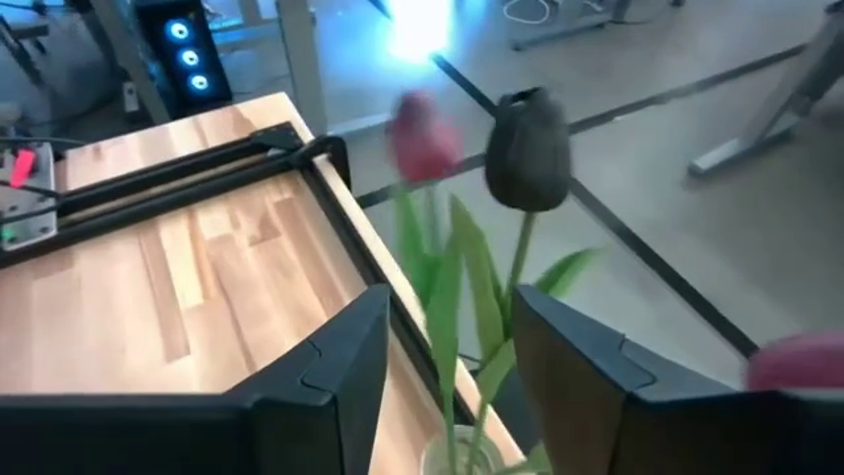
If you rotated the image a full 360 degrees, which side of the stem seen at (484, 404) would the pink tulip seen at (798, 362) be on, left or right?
Right

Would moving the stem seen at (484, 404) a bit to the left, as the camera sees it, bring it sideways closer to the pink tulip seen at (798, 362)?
No

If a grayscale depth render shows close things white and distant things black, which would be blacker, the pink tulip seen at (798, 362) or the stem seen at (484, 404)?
The stem

